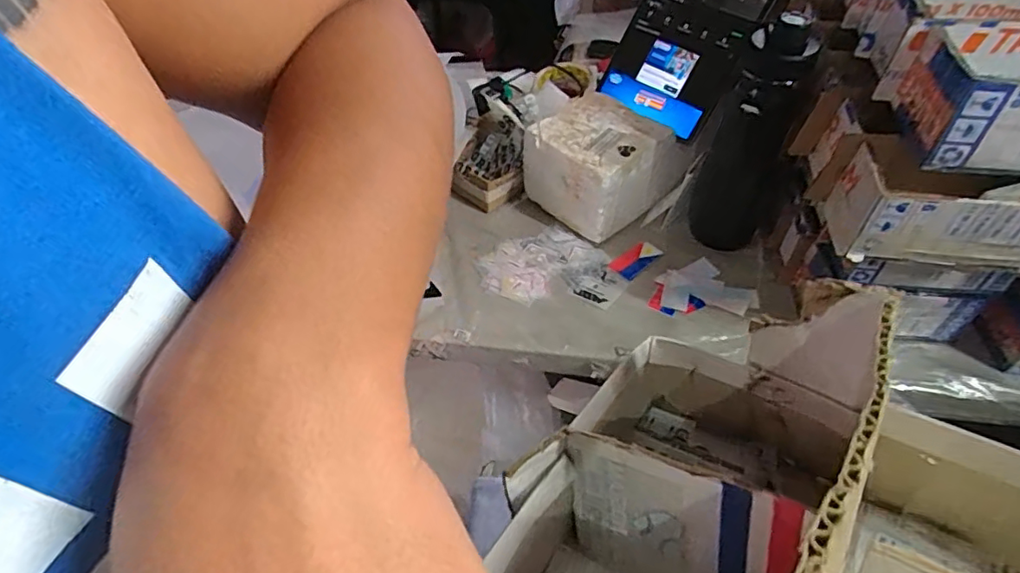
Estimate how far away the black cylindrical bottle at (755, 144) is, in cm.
64.4
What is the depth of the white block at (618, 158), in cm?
74.1
